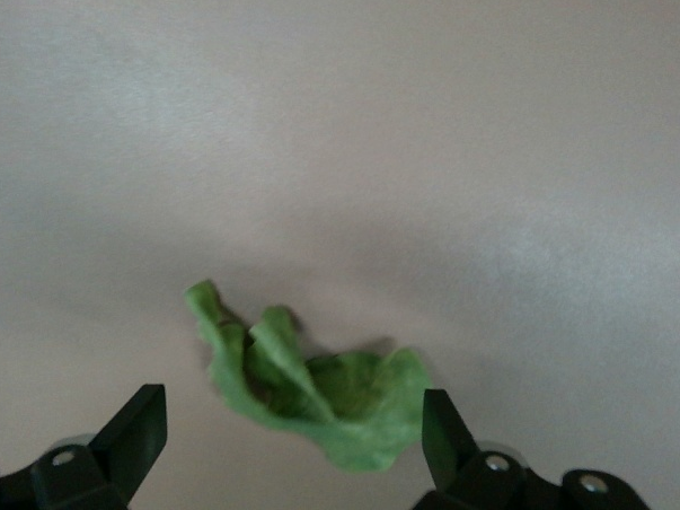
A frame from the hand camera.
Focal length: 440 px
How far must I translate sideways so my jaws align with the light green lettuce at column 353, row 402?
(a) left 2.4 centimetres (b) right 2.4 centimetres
b
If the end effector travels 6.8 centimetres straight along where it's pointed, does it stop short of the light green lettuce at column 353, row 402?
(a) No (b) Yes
a
